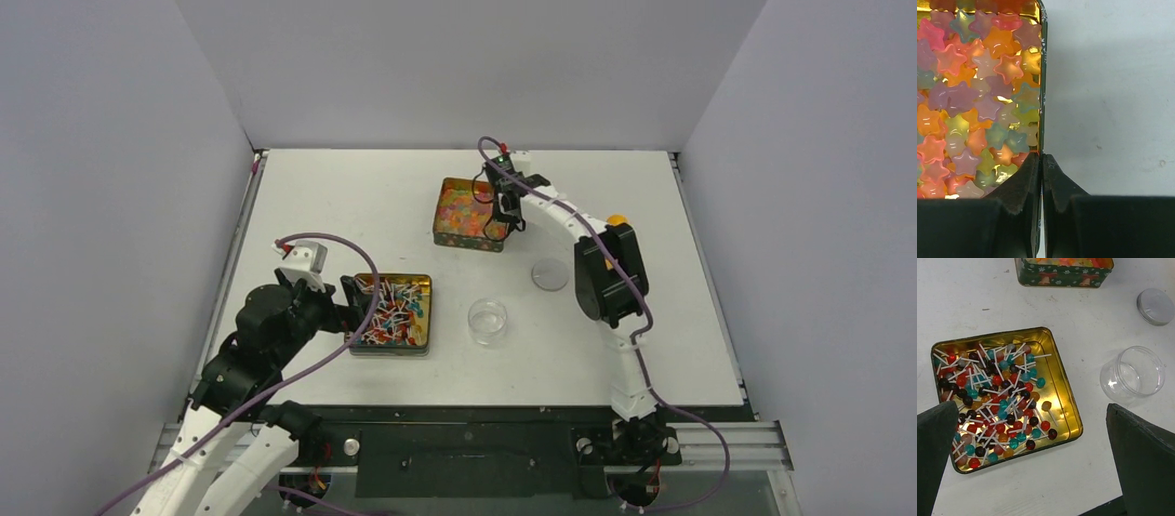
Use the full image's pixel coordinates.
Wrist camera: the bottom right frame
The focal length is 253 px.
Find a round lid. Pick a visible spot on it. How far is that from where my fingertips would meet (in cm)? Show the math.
Where the fingertips would meet: pixel (1031, 407), depth: about 14.9 cm
Round lid: pixel (1155, 306), depth: about 51.3 cm
Ahead = object depth - fingertip depth = 51.3 - 14.9 = 36.4 cm
Right of the fingertips: about 24.2 cm
Down from the fingertips: about -16.5 cm
Straight-line distance = sqrt(ahead^2 + right^2 + down^2) = sqrt(36.4^2 + 24.2^2 + (-16.5)^2) = 46.7 cm
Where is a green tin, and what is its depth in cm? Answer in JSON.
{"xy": [1059, 275], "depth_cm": 44.7}
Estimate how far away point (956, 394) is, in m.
0.357
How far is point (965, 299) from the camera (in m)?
0.418
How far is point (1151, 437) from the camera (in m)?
0.090
